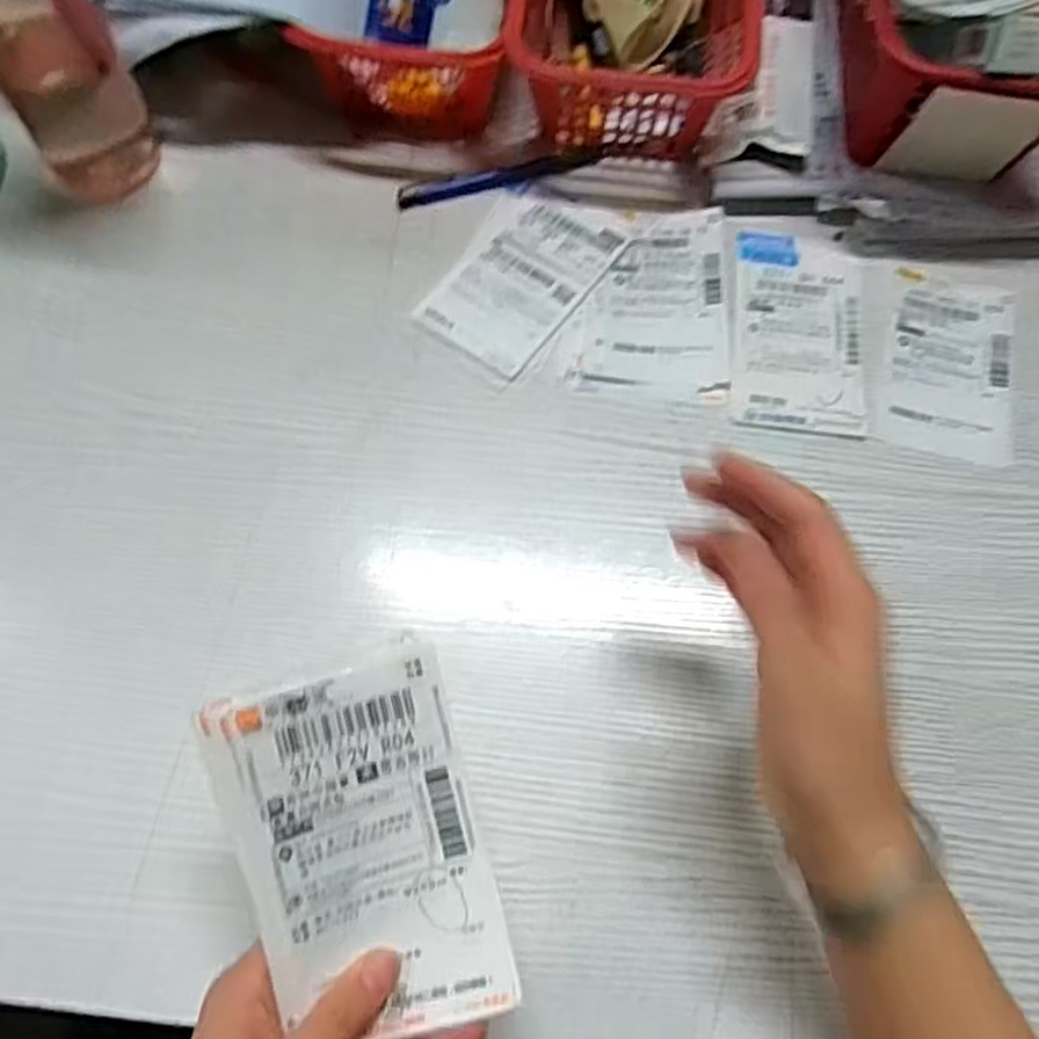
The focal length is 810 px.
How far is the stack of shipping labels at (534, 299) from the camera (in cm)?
50.5
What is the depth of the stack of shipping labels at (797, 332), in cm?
49.7
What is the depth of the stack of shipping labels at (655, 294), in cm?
49.8
